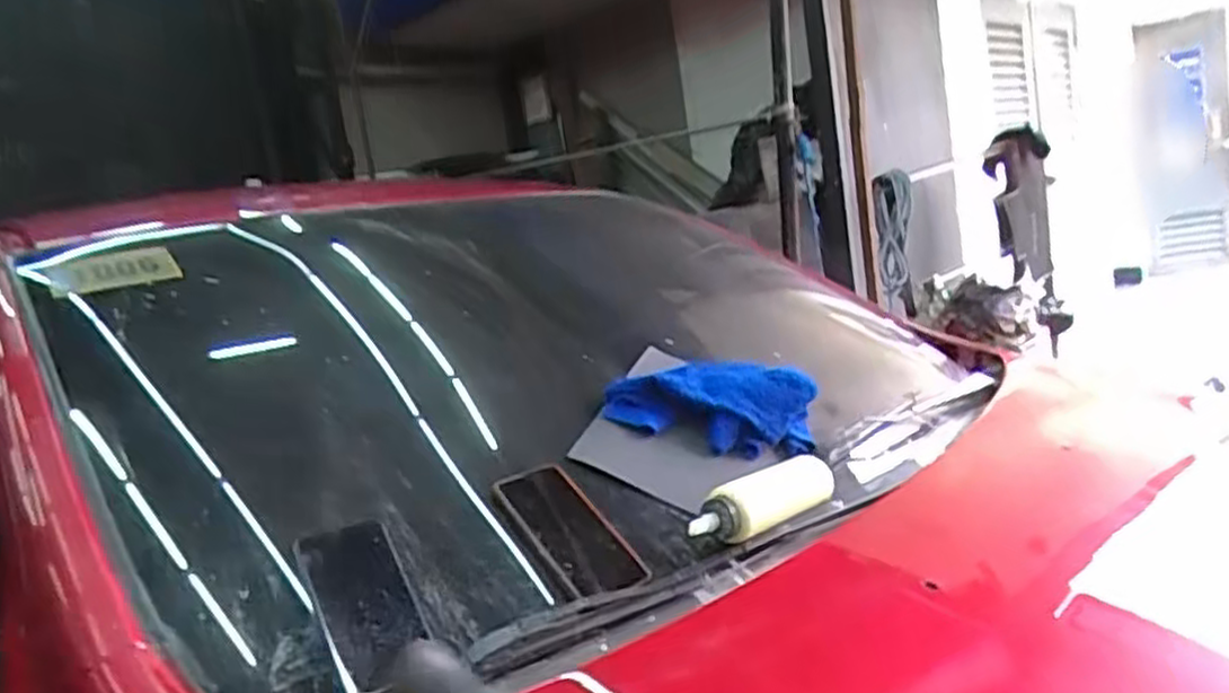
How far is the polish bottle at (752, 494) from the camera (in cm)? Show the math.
Edge pixels: (688, 535), (830, 467)
Real size ≈ 15.3 cm
Size in pixels = sqrt((830 - 688)^2 + (535 - 467)^2) = 157 px
Focal length ≈ 830 px
Distance from the camera = focal length * real size / size in pixels = 830 * 15.3 / 157 = 80.9 cm
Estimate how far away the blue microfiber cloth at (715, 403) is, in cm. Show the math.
Edge pixels: (603, 395), (809, 417)
Real size ≈ 24.3 cm
Size in pixels = sqrt((809 - 603)^2 + (417 - 395)^2) = 207 px
Distance from the camera = focal length * real size / size in pixels = 830 * 24.3 / 207 = 97.4 cm
